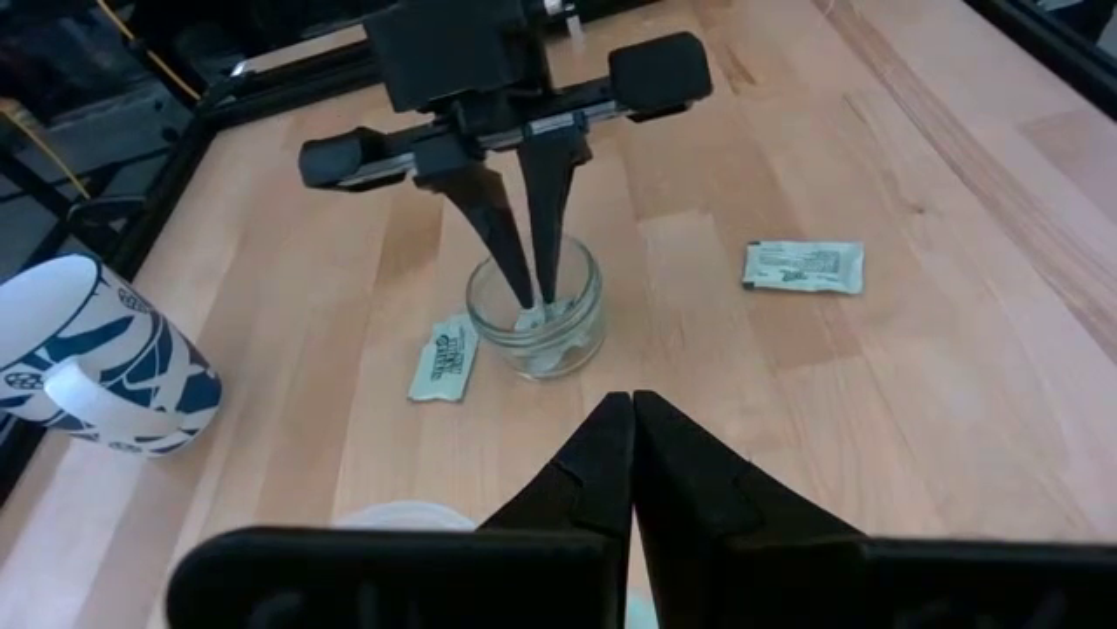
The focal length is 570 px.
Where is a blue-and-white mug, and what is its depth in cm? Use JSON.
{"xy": [88, 359], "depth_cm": 28.1}
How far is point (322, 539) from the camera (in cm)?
3.5
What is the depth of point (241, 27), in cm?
179.4
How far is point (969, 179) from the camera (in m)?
0.327
